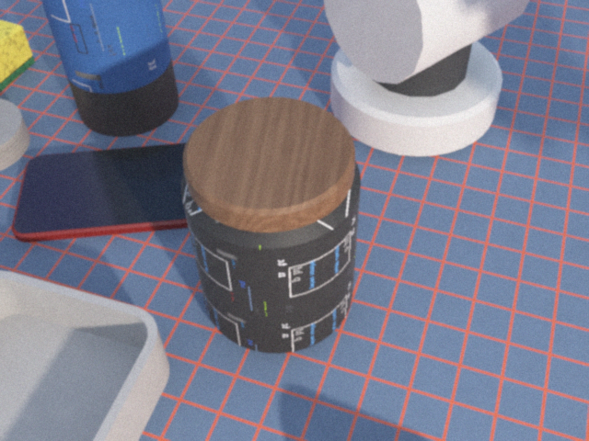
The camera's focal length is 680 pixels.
How far away does the phone at x=100, y=193 sit from the point where this was shot?
=> 44.9 cm
When you look at this picture and think about how far things are from the camera, which would you say is nearer, the jar at x=273, y=220 or pixel x=558, y=117?
=> The jar at x=273, y=220
From this vantage point, how far off is pixel x=318, y=28?
=> 58.5 cm
What's the camera depth reading for pixel x=75, y=50?
=> 44.5 cm
I'd like the distance from the camera to pixel x=264, y=102.
=> 33.7 cm
I'd like to know which is nearer the camera: pixel x=118, y=86 or pixel x=198, y=393.
=> Pixel x=198, y=393
At what distance from the camera does pixel x=23, y=40 appear?
=> 54.1 cm
